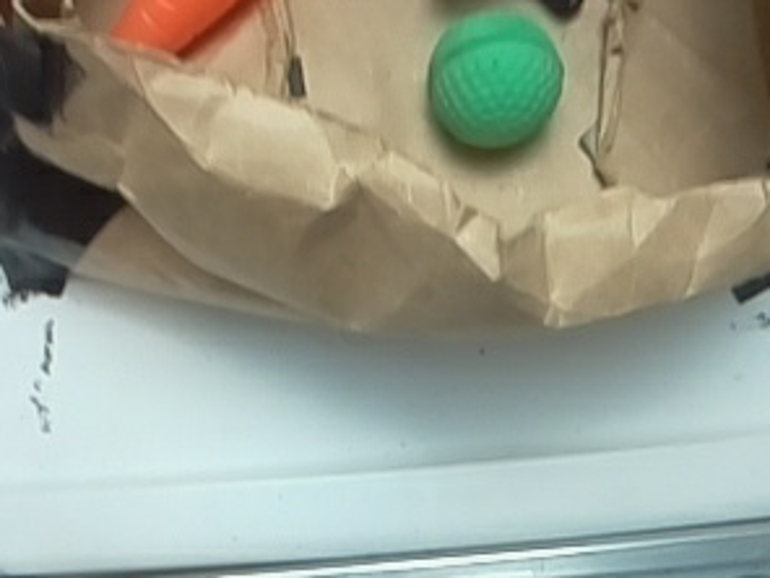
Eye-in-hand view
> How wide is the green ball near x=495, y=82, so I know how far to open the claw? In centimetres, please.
Around 3.9 centimetres, I'd say.
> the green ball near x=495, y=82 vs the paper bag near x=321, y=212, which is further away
The green ball is further.
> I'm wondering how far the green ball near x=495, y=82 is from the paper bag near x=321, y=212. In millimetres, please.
I get 102 millimetres.
